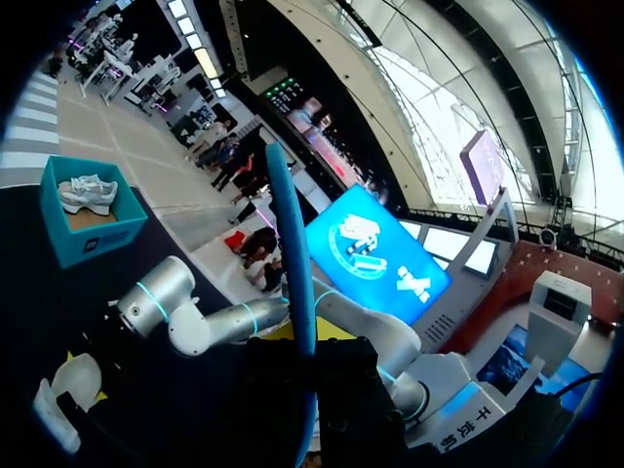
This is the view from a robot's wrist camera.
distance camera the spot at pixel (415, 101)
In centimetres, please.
380.7 centimetres
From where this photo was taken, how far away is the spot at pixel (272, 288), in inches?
131.7 inches
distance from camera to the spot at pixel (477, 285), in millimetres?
2006 millimetres
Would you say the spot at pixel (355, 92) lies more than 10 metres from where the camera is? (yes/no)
no
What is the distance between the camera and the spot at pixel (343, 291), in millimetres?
1376 millimetres
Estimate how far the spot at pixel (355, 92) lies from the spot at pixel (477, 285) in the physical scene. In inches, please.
218.2 inches
